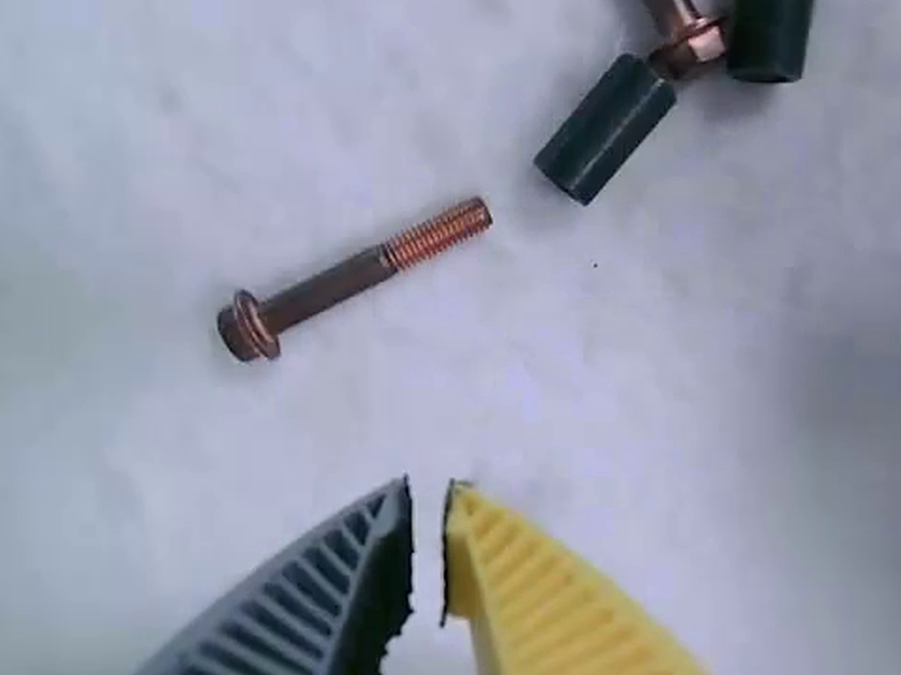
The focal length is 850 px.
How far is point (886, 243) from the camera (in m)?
0.23
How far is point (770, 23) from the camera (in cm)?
21.0
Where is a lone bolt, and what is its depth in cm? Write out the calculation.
Pixel: (354, 279)
Edges: (224, 341), (488, 209)
Apparent size = √((488 - 224)² + (341 - 209)²) = 295 px
Real size ≈ 8.5 cm
Depth = focal length × real size / apparent size = 850 × 8.5 / 295 = 24.5 cm
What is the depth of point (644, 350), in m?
0.23
